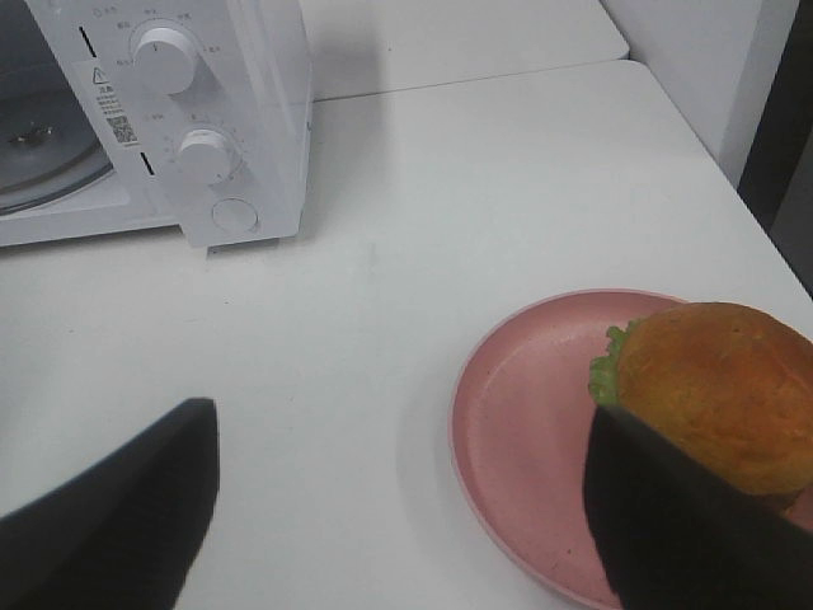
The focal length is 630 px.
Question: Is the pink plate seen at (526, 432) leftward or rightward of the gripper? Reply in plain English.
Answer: Compared with the jaws, the pink plate seen at (526, 432) is off to the right.

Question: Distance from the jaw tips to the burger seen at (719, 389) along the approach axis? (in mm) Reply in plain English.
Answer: The approach depth from the fingertips to the burger seen at (719, 389) is about 134 mm.

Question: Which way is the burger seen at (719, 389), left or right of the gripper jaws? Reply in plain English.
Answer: Aligning the TCP with the burger seen at (719, 389) requires a shift to the right.

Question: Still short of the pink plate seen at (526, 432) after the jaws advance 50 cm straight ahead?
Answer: Nope

